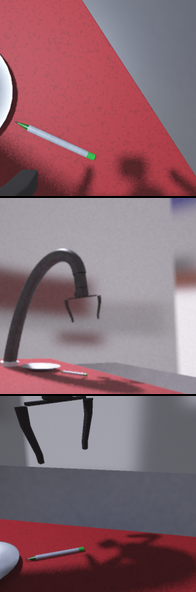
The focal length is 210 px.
camera to the pen at (57, 140) distance pls
In meters, please. Answer in a sentence. Seen from the camera, the pen at (57, 140) lies at a depth of 0.334 metres.
How far is the spot at pixel (52, 168) from me, looking through this camera? In meters, please. Answer in a sentence. In camera coordinates, the spot at pixel (52, 168) has a depth of 0.340 metres.
How far off is the spot at pixel (8, 49) from whoever took this picture? In meters, please. Answer in a sentence. The z-distance from the camera to the spot at pixel (8, 49) is 0.336 metres.
Can you tell if the spot at pixel (166, 127) is closer to the camera than the spot at pixel (4, 111)? (yes/no) no
How far is the spot at pixel (5, 74) from the spot at pixel (8, 49)? In meters, please. Answer in a sentence. The spot at pixel (5, 74) and the spot at pixel (8, 49) sit about 0.047 metres from each other.
